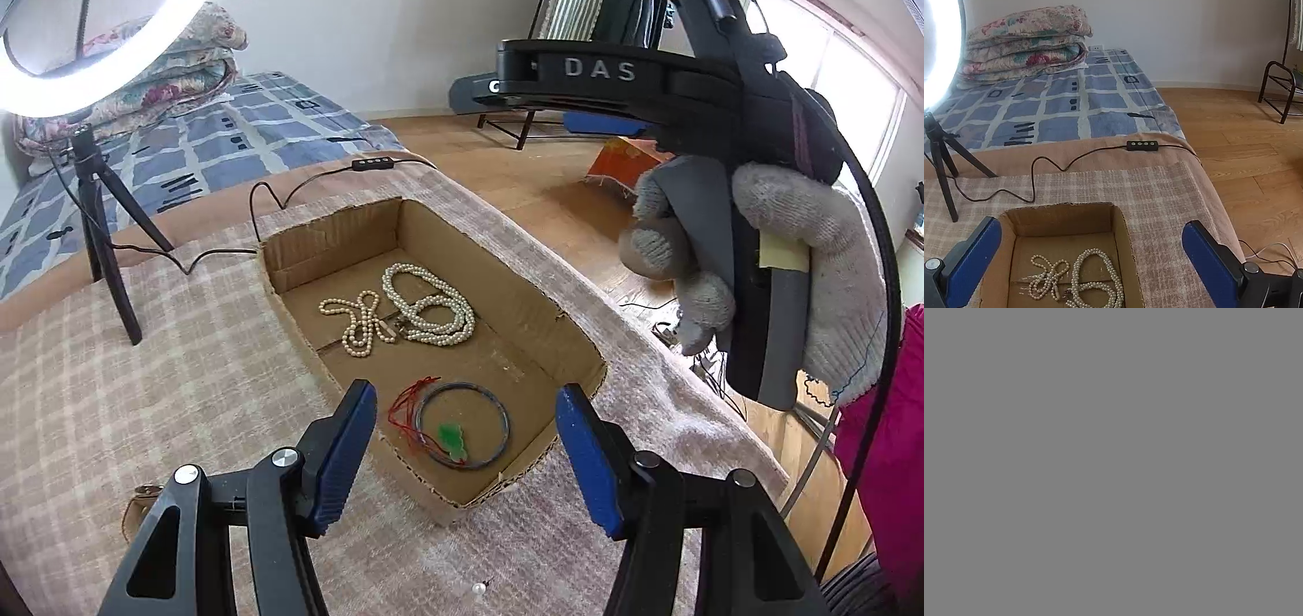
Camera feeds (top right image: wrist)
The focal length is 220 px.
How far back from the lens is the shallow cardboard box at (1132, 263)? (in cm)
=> Somewhere near 22.4 centimeters.
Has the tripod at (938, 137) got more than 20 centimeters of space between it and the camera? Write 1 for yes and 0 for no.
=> 1
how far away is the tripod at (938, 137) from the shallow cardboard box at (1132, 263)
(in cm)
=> Best guess: 36.6 centimeters.
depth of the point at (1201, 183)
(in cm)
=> 40.0 centimeters, roughly.
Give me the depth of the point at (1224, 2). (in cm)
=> Roughly 117.0 centimeters from the viewpoint.
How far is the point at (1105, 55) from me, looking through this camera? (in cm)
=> 122.9 centimeters from the camera.
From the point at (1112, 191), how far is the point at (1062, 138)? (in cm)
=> My estimate is 23.0 centimeters.
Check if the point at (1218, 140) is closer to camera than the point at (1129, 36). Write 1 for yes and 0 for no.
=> 1
